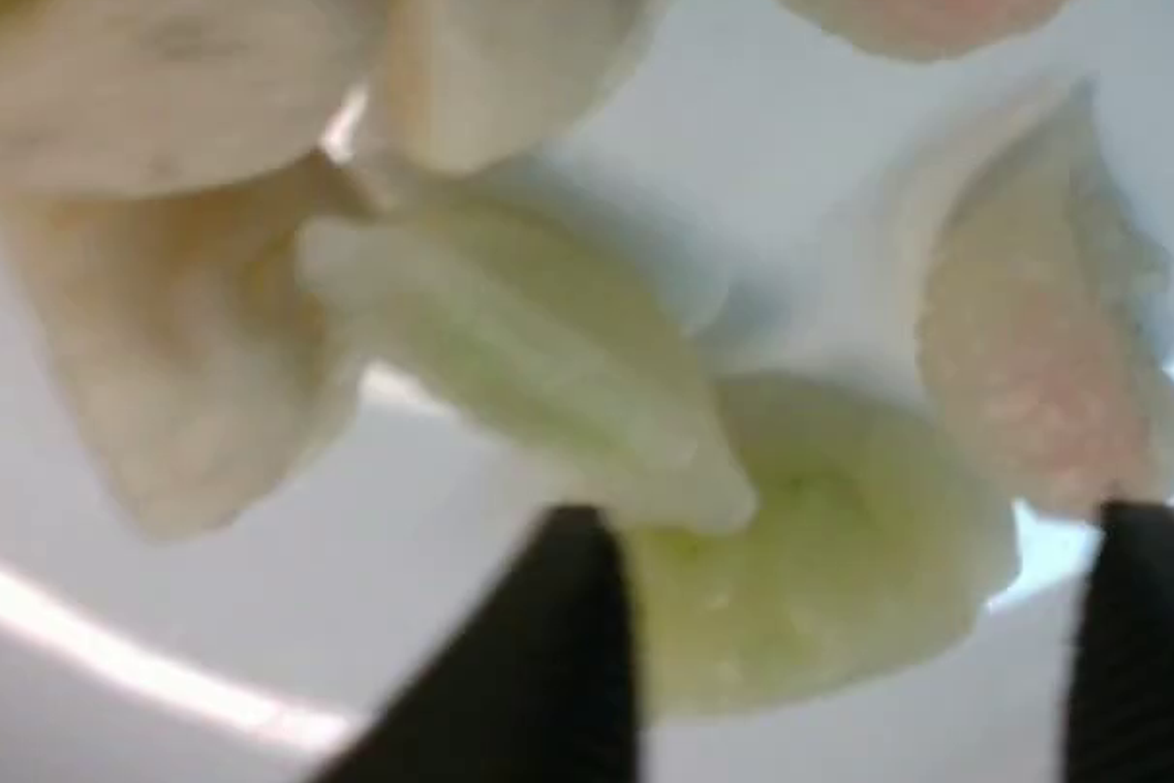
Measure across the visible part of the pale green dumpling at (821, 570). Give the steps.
Real size ≈ 3.4 cm
Opposite edges: (788, 372), (841, 689)
Size in pixels = sqrt((841 - 788)^2 + (689 - 372)^2) = 321 px
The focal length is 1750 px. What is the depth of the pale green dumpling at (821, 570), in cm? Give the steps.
Depth = focal length * real size / size in pixels = 1750 * 3.4 / 321 = 18.5 cm
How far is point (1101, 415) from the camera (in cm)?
17.8
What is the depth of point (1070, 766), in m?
0.122
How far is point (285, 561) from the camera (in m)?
0.180
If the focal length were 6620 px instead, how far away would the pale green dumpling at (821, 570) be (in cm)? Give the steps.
Depth = focal length * real size / size in pixels = 6620 * 3.4 / 321 = 70.1 cm
